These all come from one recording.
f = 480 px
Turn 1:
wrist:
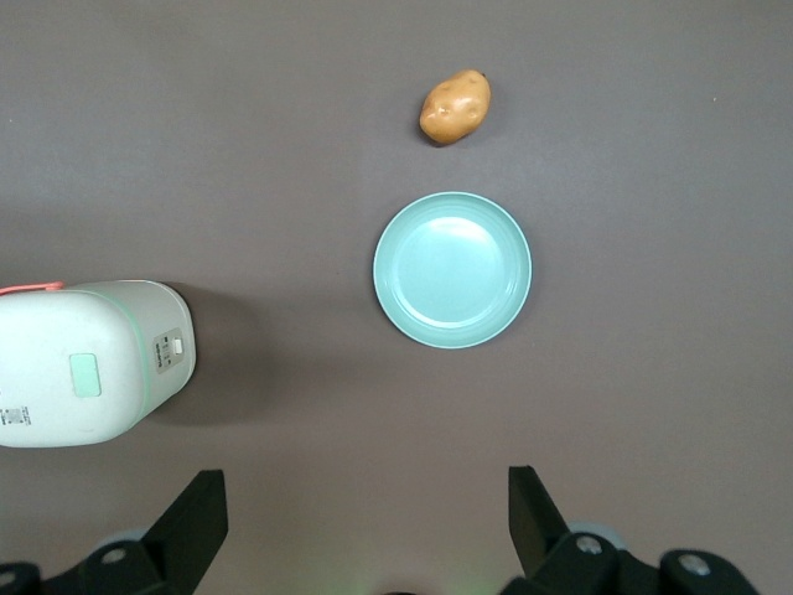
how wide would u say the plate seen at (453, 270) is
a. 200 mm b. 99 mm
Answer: a.
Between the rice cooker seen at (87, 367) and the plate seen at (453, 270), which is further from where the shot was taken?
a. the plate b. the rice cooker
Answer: a.
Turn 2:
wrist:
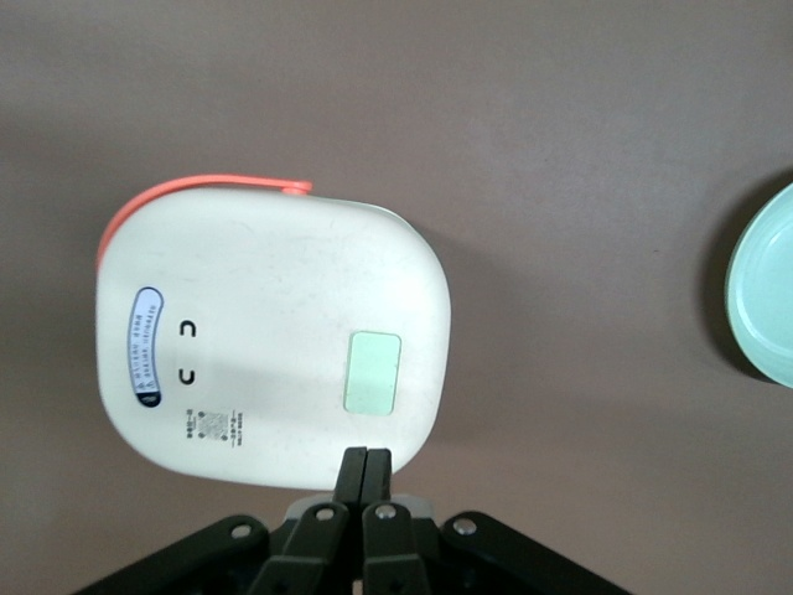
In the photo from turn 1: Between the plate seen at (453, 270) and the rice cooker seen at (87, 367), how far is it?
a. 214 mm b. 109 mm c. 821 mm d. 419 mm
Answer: d.
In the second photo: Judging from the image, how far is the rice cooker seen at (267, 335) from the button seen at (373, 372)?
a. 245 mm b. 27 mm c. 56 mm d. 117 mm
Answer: c.
